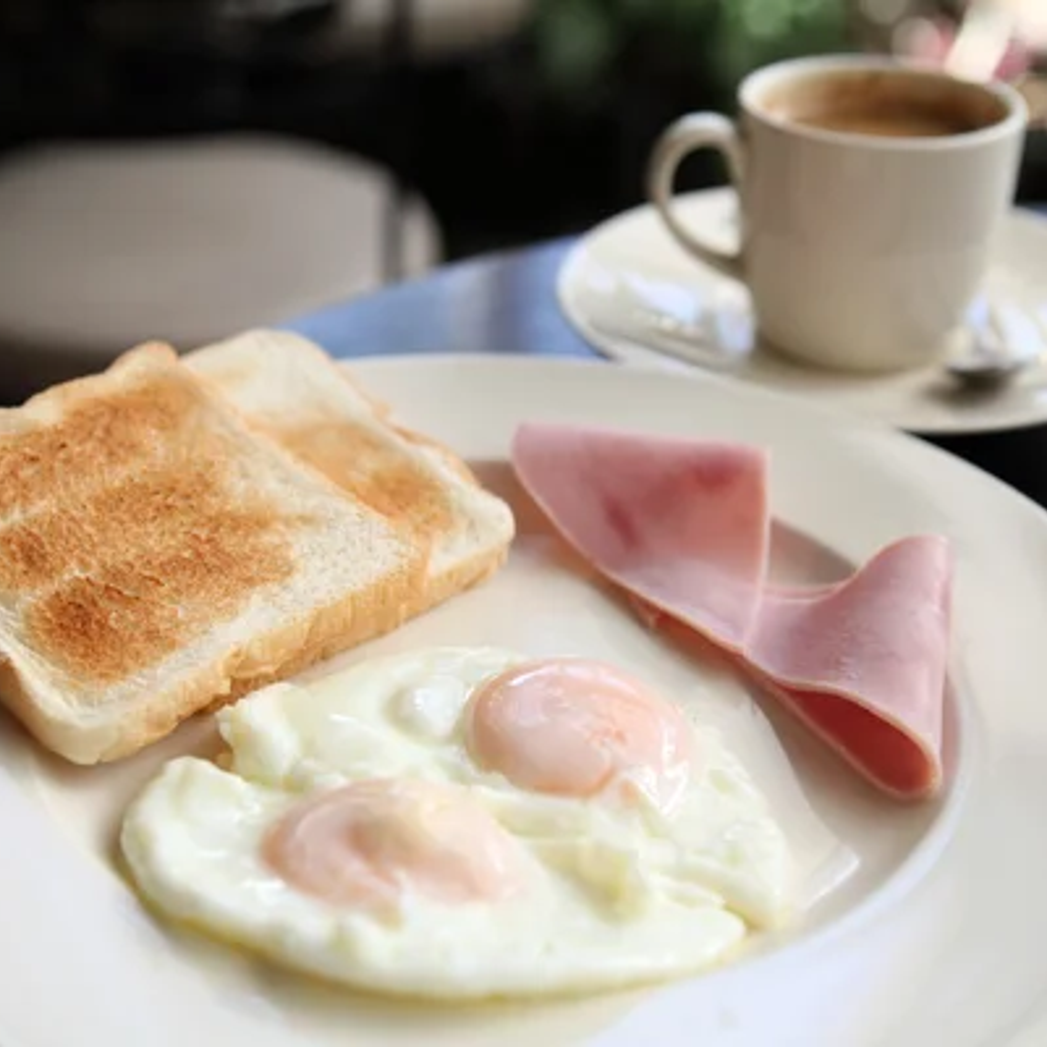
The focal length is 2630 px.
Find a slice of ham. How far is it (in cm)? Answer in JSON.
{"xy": [728, 598], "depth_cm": 56.9}
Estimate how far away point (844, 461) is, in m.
0.61
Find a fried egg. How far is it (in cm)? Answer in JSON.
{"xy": [467, 828], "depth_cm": 49.2}
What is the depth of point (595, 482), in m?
0.60
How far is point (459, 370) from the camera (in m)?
0.64
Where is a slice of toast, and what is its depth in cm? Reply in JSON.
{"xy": [116, 550], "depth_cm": 56.7}
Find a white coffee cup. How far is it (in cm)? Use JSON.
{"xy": [857, 202], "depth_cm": 65.7}
